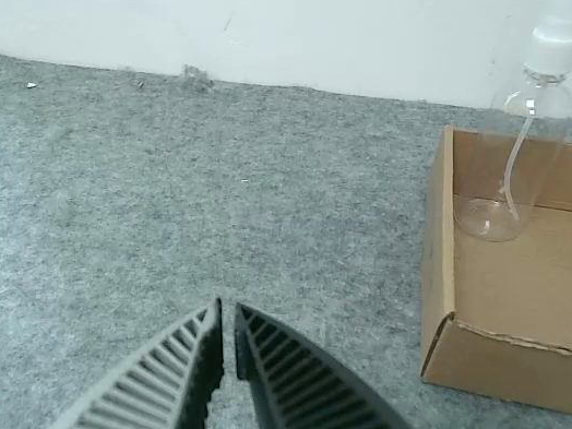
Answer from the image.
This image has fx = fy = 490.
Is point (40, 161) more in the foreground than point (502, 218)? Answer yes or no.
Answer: No
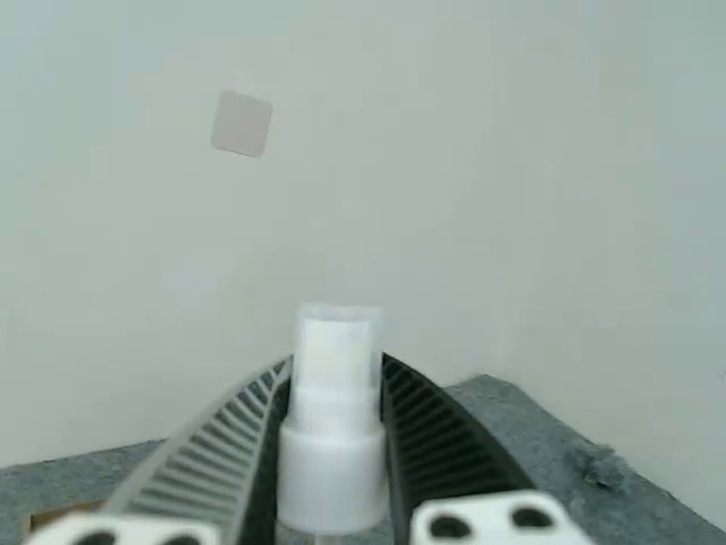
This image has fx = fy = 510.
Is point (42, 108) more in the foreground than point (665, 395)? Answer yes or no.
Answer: Yes
